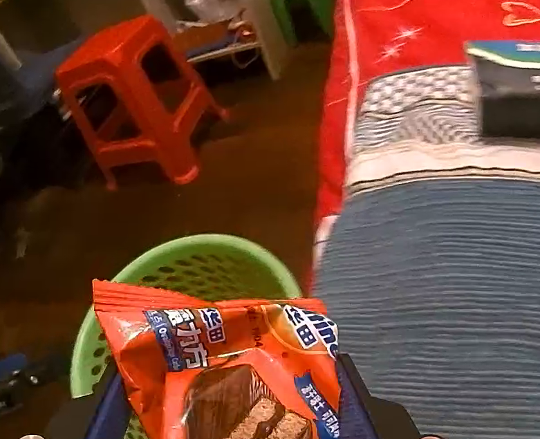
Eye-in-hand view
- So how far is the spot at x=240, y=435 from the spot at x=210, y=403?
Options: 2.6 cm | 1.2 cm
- 1.2 cm
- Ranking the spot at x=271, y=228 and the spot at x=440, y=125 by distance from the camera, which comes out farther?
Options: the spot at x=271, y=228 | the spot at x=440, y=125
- the spot at x=271, y=228
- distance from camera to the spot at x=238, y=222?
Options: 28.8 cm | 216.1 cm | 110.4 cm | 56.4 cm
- 110.4 cm
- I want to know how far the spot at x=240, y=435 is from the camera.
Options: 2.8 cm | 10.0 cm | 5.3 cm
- 10.0 cm
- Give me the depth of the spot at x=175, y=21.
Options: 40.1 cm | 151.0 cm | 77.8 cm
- 151.0 cm
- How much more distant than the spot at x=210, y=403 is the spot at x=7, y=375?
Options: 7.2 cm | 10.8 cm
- 10.8 cm
